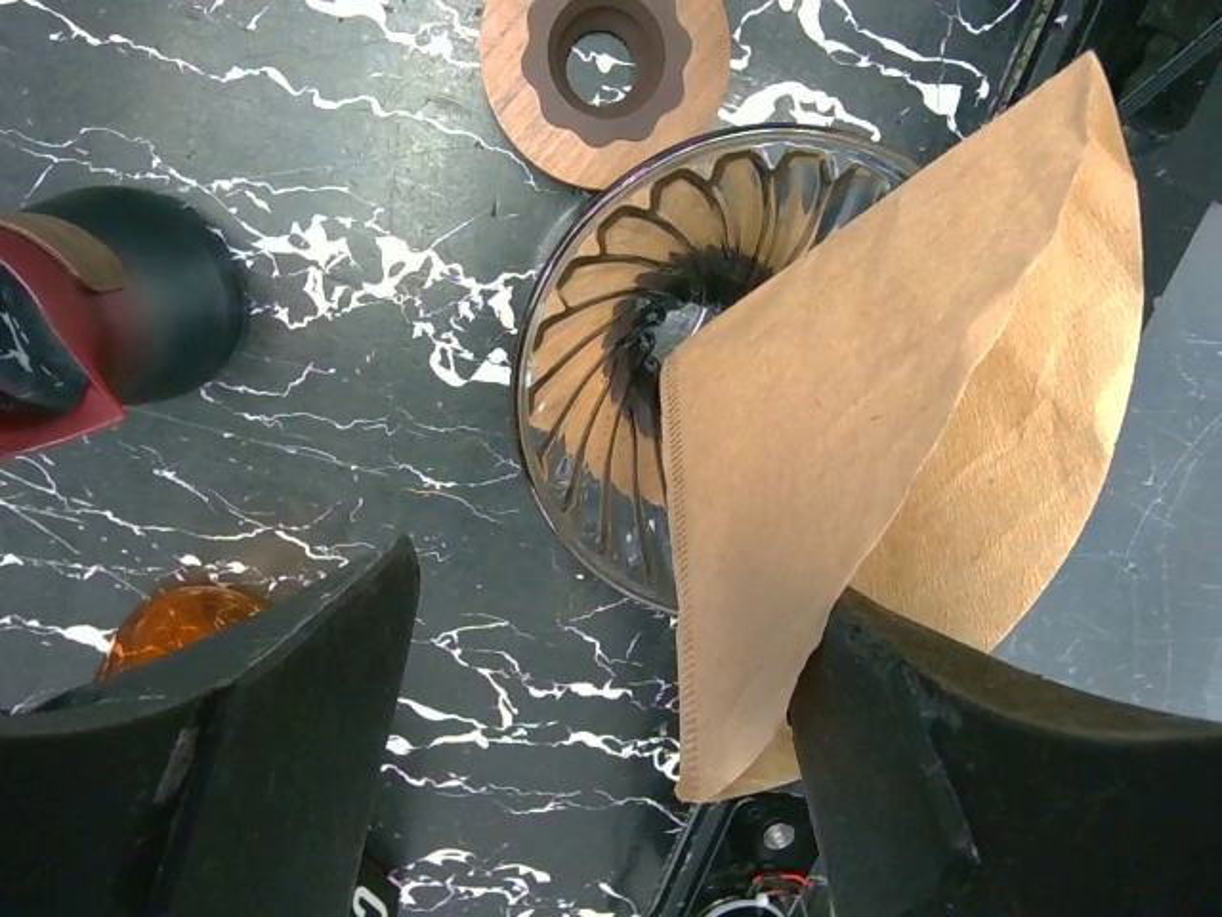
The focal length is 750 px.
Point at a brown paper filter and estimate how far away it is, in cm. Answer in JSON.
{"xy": [905, 438], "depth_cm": 11.1}
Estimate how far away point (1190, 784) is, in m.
0.046
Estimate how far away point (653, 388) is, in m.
0.212
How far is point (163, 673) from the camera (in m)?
0.081
